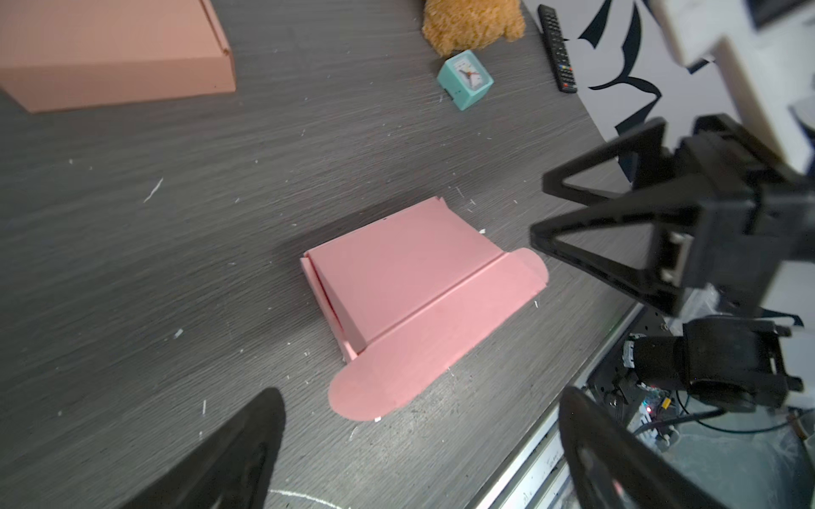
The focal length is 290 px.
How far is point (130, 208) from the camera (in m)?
0.234
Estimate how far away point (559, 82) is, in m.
0.537
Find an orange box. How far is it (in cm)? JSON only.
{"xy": [83, 51], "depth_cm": 21.5}
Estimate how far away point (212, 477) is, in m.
0.069
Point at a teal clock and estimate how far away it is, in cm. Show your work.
Pixel: (465, 78)
Endpoints: (449, 58), (479, 98)
Size in the image = sqrt((479 - 449)^2 + (98 - 58)^2) = 50 px
Real size: about 6.6 cm
Distance = focal length * real size / size in the image = 290 * 6.6 / 50 = 38.3 cm
